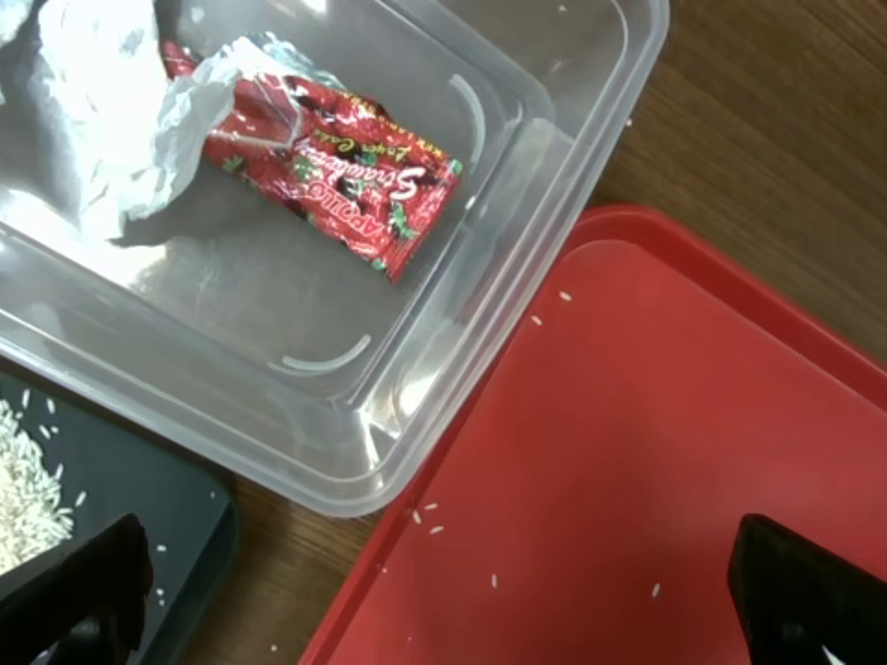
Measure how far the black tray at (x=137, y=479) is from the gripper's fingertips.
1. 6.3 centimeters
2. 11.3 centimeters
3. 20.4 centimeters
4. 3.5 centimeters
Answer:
3
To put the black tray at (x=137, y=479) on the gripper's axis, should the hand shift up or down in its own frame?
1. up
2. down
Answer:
2
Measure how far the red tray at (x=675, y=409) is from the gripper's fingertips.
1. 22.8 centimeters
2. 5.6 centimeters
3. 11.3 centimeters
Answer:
1
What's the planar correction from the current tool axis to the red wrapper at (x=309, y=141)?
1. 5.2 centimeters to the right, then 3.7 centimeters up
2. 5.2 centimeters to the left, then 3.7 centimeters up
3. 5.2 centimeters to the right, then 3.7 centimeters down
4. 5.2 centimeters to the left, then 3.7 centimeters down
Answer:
2
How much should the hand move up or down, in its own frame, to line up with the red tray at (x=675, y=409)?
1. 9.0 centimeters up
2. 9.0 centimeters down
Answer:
2
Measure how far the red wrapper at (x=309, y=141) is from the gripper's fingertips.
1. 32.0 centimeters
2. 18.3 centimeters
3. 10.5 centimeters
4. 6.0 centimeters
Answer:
2
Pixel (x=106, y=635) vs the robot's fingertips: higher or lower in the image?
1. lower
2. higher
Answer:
1
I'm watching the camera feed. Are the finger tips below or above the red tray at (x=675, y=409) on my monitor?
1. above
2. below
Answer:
2
